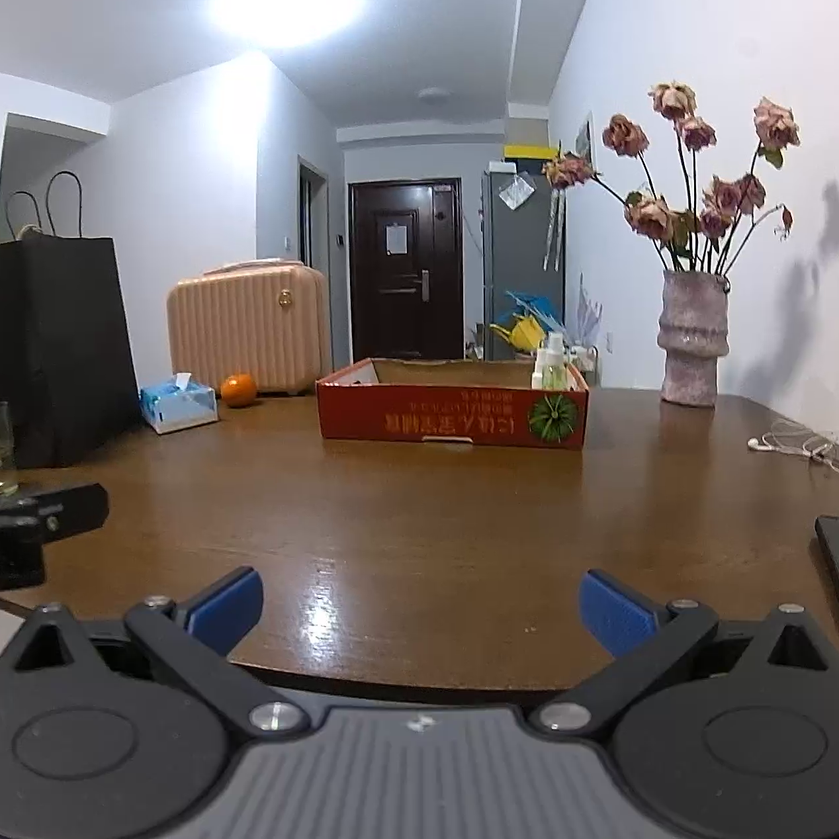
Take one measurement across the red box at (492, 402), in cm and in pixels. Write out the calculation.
Real size ≈ 32.6 cm
Edges: (318, 395), (587, 406)
Size in pixels = √((587 − 318)² + (406 − 395)²) = 269 px
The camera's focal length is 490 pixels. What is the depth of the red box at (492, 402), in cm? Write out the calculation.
Depth = focal length × real size ÷ size in pixels = 490 × 32.6 ÷ 269 = 59.4 cm
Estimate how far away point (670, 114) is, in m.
0.563
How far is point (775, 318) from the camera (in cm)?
76.2
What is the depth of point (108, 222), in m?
2.818
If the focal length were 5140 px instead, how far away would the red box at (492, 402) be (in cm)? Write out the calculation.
Depth = focal length × real size ÷ size in pixels = 5140 × 32.6 ÷ 269 = 622.9 cm
